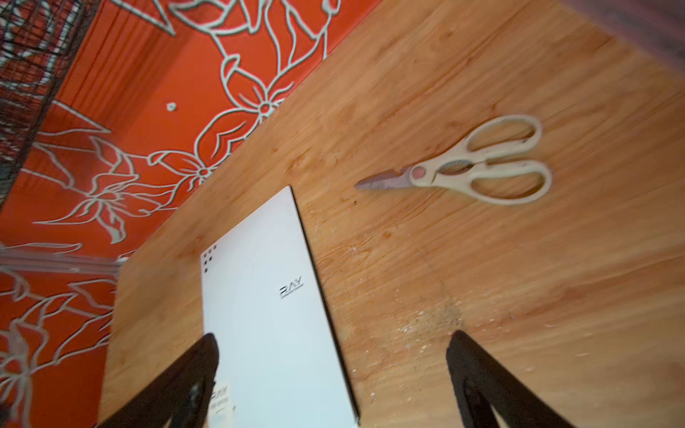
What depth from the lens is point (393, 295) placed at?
0.264 m

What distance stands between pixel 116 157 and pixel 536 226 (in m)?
0.719

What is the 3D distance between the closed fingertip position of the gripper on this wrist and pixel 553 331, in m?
0.199

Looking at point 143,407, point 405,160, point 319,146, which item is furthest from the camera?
point 319,146

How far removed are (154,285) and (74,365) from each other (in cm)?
31.8

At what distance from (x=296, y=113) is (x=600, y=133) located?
0.404 metres

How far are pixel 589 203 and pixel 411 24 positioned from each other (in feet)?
1.009

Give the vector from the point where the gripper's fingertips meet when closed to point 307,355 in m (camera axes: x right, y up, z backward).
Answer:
(-0.035, -0.125, -0.210)

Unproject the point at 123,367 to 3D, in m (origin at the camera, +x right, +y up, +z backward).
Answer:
(-0.512, -0.363, -0.579)

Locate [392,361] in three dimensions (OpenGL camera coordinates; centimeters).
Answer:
(5.9, -14.9, -24.7)

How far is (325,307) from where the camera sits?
12.15 inches

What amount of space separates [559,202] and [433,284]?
0.126 meters

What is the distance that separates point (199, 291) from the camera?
1.571 ft

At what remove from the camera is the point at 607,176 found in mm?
192

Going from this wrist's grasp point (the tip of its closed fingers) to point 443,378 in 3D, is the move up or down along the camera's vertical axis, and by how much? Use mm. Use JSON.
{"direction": "down", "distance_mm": 96}

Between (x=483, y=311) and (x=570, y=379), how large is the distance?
0.210ft

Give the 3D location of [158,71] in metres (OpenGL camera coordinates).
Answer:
(-0.305, 0.219, -0.412)

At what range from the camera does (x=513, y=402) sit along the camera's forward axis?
0.062m

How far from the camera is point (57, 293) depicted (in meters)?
0.673

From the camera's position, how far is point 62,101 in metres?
0.404

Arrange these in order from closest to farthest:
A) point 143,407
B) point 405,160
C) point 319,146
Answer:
point 143,407
point 405,160
point 319,146

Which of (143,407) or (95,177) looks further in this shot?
(95,177)

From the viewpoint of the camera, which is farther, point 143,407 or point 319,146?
point 319,146

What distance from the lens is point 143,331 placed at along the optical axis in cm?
57.1

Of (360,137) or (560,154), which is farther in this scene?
(360,137)

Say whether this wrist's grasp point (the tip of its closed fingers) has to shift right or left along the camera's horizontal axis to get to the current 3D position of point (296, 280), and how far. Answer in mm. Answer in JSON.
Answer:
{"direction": "left", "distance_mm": 55}

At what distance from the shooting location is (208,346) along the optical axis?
8.7 centimetres
